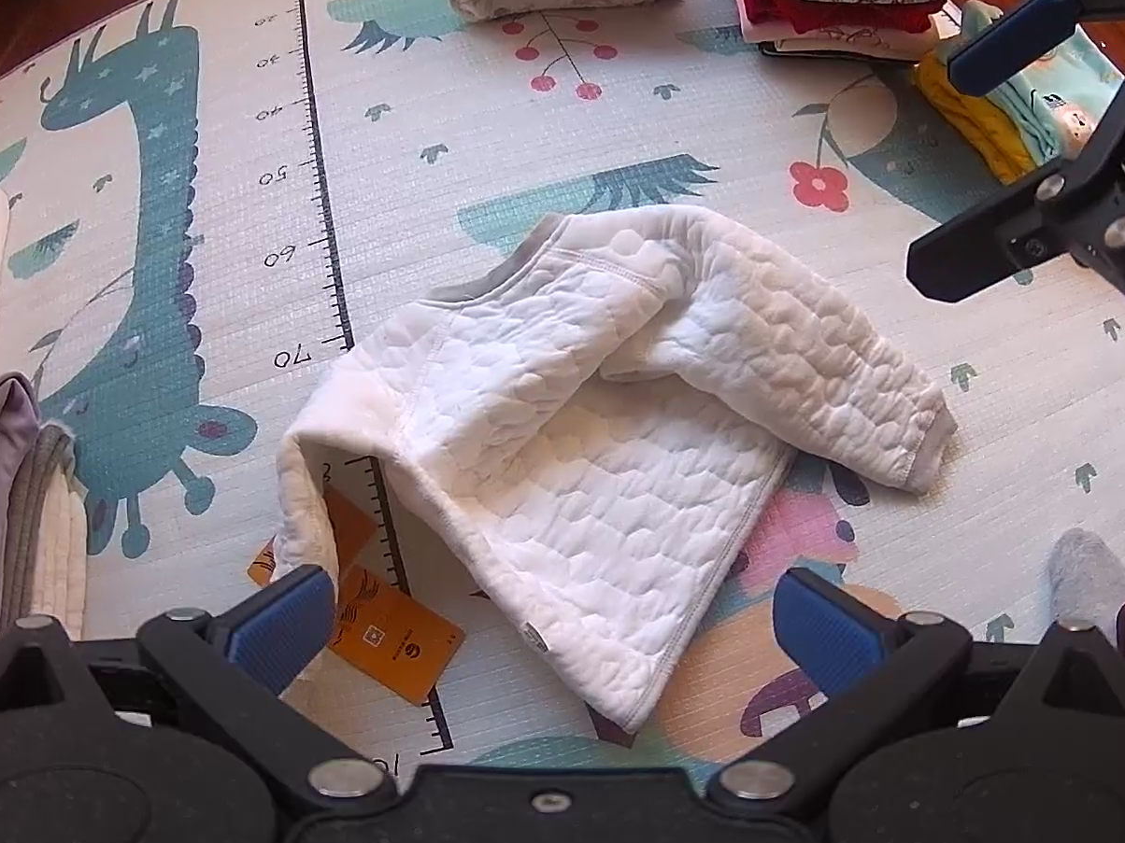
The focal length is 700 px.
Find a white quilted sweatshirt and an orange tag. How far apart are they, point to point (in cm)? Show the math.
White quilted sweatshirt: at (588, 415), depth ≈ 43.7 cm
Orange tag: at (386, 635), depth ≈ 39.3 cm
Offset in the image plane ≈ 17.9 cm
Depth offset = 43.7 − 39.3 = 4.4 cm
Total distance = √(offset in the image plane² + depth offset²) = √(17.9² + 4.4²) = 18.4 cm
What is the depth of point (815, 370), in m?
0.409
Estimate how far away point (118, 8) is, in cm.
74.6
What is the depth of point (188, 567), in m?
0.399
